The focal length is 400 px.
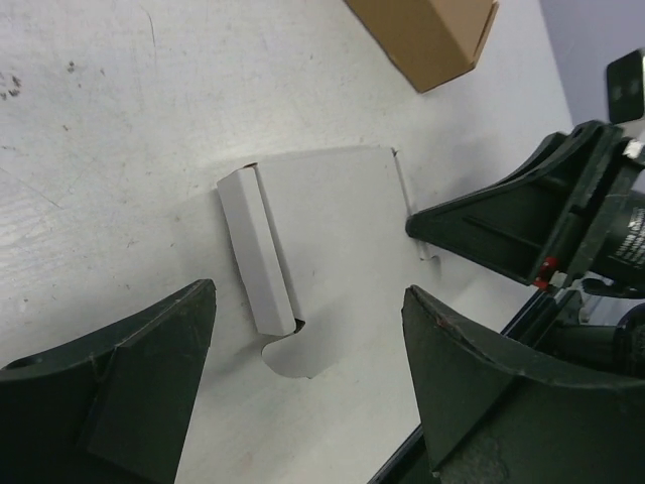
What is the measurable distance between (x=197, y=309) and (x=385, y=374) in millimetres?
176

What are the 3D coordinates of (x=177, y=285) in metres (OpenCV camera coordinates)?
(-0.068, 0.019, 0.190)

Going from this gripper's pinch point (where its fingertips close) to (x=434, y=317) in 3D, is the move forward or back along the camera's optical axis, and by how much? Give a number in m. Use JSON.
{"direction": "back", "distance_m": 0.042}

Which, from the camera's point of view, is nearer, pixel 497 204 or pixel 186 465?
pixel 186 465

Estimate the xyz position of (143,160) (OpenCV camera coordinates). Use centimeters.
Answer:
(-8.4, -4.1, 18.7)

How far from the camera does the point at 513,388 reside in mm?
63

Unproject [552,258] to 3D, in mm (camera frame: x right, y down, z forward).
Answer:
(135, 7, 229)

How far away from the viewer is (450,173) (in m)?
0.348

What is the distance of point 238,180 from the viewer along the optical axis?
0.181 metres

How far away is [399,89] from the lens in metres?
0.317

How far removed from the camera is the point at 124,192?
18.0cm

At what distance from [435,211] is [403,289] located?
54mm

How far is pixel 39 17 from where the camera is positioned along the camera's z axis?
0.167 m

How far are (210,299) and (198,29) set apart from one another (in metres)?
0.155

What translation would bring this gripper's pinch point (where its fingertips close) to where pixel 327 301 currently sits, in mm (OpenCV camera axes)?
(8, 11, 54)

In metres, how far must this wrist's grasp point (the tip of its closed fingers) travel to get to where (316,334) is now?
0.058

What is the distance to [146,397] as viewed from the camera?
0.094 meters

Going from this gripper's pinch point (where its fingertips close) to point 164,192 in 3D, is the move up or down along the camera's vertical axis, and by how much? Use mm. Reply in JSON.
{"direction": "up", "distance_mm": 43}

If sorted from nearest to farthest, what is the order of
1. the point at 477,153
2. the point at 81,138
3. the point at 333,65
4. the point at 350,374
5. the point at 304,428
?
the point at 81,138
the point at 304,428
the point at 350,374
the point at 333,65
the point at 477,153

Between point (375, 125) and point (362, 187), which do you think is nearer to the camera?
point (362, 187)

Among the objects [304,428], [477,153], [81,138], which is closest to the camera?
[81,138]

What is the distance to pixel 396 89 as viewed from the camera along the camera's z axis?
31.5cm

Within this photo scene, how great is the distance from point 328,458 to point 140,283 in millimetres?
148

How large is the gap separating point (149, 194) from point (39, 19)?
8.4 centimetres

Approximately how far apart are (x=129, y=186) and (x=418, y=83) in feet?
0.795

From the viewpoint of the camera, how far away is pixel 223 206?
0.630ft
